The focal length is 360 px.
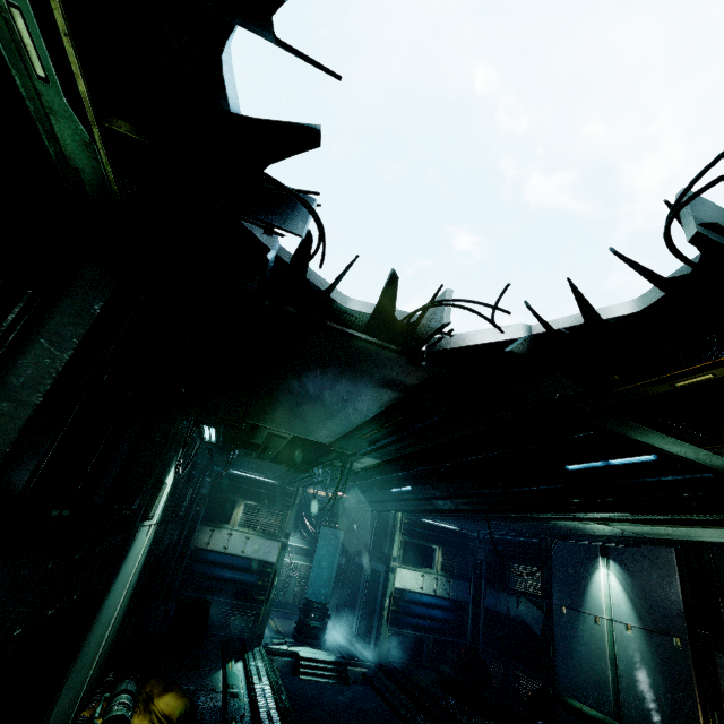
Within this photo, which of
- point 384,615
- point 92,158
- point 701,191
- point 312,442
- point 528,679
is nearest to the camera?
point 701,191

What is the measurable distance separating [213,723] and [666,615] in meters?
9.07

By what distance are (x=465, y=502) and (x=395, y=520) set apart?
4.62 m

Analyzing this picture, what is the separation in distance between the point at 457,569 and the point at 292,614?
21.5 feet

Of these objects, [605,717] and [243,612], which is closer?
[605,717]

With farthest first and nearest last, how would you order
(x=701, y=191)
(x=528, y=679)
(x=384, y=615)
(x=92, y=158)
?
(x=384, y=615) → (x=528, y=679) → (x=92, y=158) → (x=701, y=191)

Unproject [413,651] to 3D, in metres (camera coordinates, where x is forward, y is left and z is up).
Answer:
(11.73, -1.67, -9.36)

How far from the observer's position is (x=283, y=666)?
1026cm

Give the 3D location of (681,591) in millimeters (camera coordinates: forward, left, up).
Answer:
(7551, -6666, -4778)

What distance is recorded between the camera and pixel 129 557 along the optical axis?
4.93 meters

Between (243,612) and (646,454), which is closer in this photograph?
(646,454)

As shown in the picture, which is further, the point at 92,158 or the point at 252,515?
the point at 252,515

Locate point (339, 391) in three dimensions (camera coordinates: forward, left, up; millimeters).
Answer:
(3705, 226, -307)

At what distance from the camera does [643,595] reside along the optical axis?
321 inches

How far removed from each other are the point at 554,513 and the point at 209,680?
779 cm

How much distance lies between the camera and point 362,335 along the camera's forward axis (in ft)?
8.66

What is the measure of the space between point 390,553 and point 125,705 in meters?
8.74

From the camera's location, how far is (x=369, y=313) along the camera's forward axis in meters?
2.80

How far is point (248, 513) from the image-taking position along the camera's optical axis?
11.4 metres

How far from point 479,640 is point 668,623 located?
6303 millimetres

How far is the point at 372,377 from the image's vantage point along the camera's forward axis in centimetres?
322

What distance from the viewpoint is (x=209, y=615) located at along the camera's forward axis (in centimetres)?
1016

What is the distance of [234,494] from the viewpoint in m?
11.6
